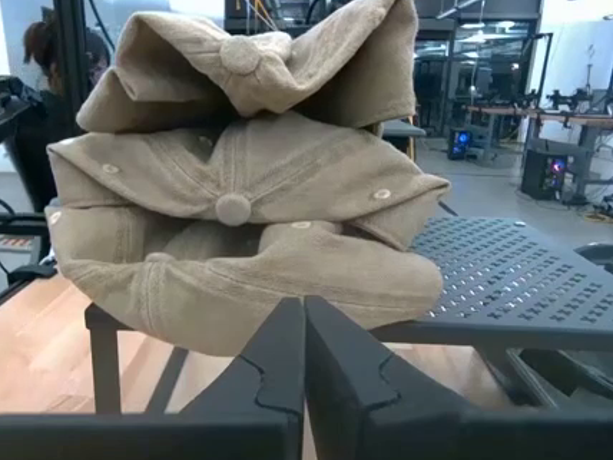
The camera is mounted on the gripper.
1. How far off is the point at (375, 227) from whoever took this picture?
roughly 21.9 centimetres
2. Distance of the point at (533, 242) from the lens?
roughly 36.9 centimetres
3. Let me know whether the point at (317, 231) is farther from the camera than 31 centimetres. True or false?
false
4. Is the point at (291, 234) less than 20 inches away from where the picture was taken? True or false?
true
